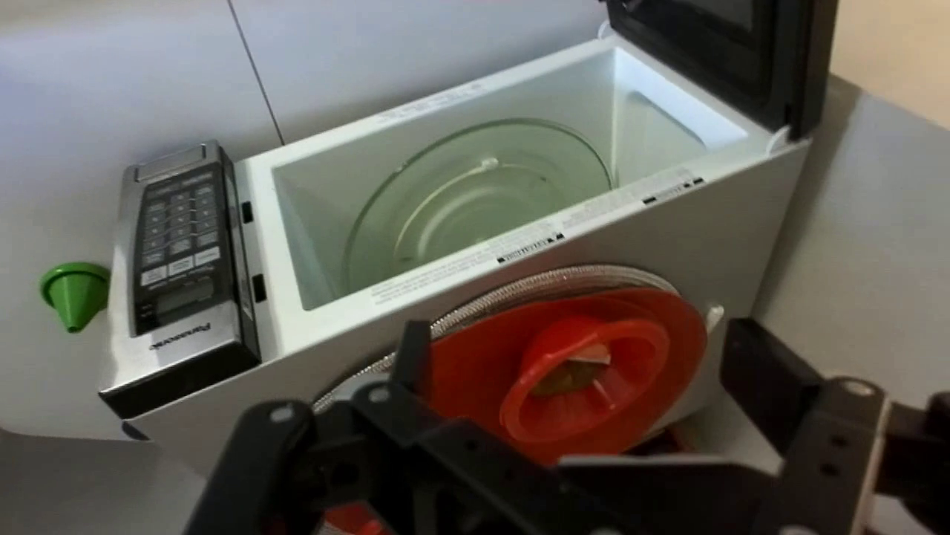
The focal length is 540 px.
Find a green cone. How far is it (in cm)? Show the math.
Location: (74, 283)
Opposite edges: (60, 265), (96, 313)
Size in pixels = √((96 − 60)² + (313 − 265)²) = 60 px
True size ≈ 6.2 cm
Distance from the camera = focal length × true size ÷ size in pixels = 540 × 6.2 ÷ 60 = 55.8 cm
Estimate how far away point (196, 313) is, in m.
0.370
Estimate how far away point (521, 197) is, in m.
0.681
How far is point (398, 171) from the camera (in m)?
0.585
